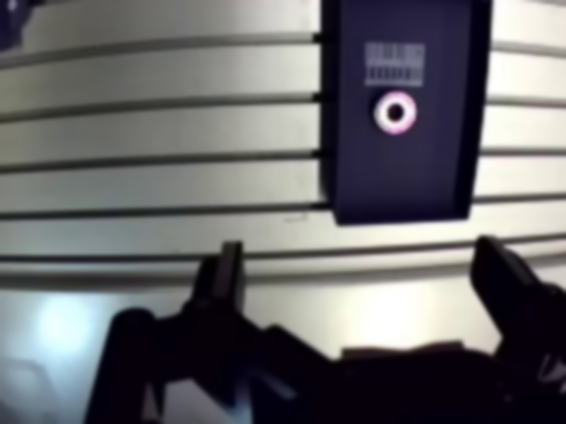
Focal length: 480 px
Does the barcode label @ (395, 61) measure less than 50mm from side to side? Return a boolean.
true

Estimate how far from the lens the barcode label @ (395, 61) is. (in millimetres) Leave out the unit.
371

